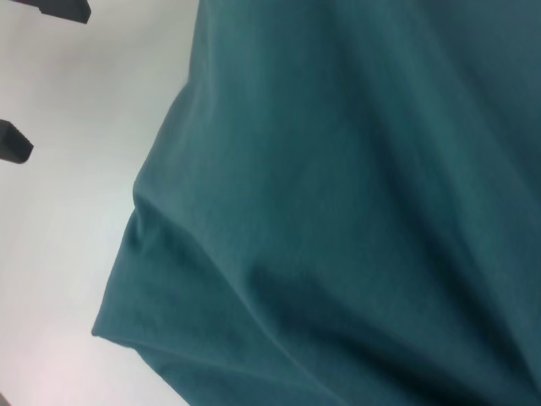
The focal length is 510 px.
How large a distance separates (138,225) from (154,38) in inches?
4.13

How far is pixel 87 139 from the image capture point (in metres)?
0.290

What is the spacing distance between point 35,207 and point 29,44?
3.95 inches

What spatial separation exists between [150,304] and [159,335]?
0.015 meters

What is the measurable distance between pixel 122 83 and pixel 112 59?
16 mm

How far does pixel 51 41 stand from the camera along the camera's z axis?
307 millimetres

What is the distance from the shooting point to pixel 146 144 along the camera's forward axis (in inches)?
10.86

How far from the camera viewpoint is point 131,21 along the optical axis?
0.287 meters

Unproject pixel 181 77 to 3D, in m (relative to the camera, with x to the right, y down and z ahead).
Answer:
(-0.050, -0.067, 0.271)

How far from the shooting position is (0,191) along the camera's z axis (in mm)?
310

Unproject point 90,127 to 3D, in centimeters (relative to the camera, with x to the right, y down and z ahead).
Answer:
(-10.5, -4.4, 29.1)

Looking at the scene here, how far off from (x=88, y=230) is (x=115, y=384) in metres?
0.083

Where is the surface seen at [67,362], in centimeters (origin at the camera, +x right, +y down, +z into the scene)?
(-11.3, 8.6, 28.0)

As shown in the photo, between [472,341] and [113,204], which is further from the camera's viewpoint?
[113,204]

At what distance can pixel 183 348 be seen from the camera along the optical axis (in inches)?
9.23

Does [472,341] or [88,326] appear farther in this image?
[88,326]

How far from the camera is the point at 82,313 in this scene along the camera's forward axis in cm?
28.0

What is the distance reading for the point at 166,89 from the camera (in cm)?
27.4

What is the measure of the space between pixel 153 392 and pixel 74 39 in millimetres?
203

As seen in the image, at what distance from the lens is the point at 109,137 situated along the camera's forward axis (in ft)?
0.936
